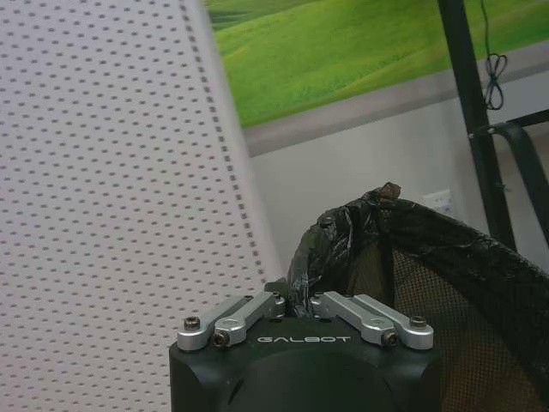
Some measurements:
Question: which of the spot at pixel x=489, y=69 and the spot at pixel x=91, y=108 does the camera see from farther away
Answer: spot at pixel x=489, y=69

Question: camera to the spot at pixel x=531, y=184 distance pls
Use inches. Just the number.
Answer: 29.1

Question: i need the depth for the spot at pixel x=155, y=13
Use inches. Just the number.
Answer: 17.4

Question: Give me the depth of the spot at pixel x=105, y=214. Use inches. Just the number.
Answer: 18.2

Question: How much is the distance from the spot at pixel x=489, y=69 to the spot at pixel x=155, y=13 in inches? Just the number.
Answer: 32.0

Question: What depth does the camera see the spot at pixel x=33, y=291 at in inches? Just the number.
Answer: 18.4

Question: Quick check: how far is the spot at pixel x=33, y=291 from the spot at pixel x=531, y=184 in inches? Just the number.
Answer: 37.7

Question: Is the separation between the spot at pixel x=184, y=82 and the camera under 10 inches? Write 1 for yes and 0 for no.
Answer: 0

